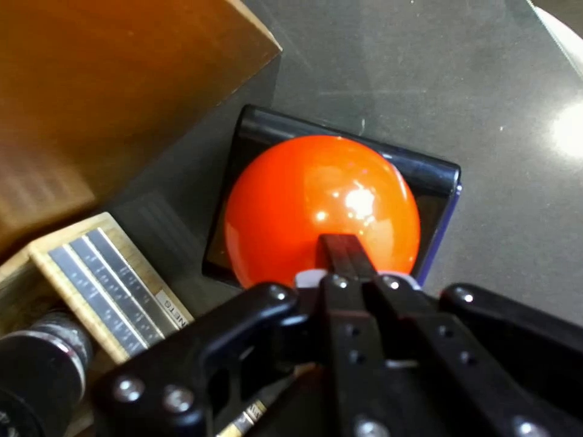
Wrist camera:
### How far does pixel (170, 61) lie from the point of view of this shot?
A. 9.0 centimetres
B. 2.7 centimetres
C. 16.3 centimetres
D. 4.9 centimetres
C

### Does pixel (245, 172) lie farther from the camera than pixel (102, 329)?
A. No
B. Yes
A

### Which has the lower depth value, pixel (355, 78) or pixel (562, 335)?
A. pixel (562, 335)
B. pixel (355, 78)
A

### the depth at pixel (45, 281)?
A. 57.4 centimetres
B. 32.9 centimetres
C. 100.0 centimetres
D. 174.5 centimetres
B

### Pixel (147, 311) — depth?
A. 63.5 centimetres
B. 29.0 centimetres
B

### What's the straight distance from pixel (170, 61) over to pixel (562, 335)?
A. 14.9 centimetres
B. 8.8 centimetres
C. 25.0 centimetres
A

### How far would I have to move to get from pixel (245, 172) to pixel (147, 311) in a straight line?
A. 14.3 centimetres
B. 5.7 centimetres
C. 22.8 centimetres
D. 9.0 centimetres
A

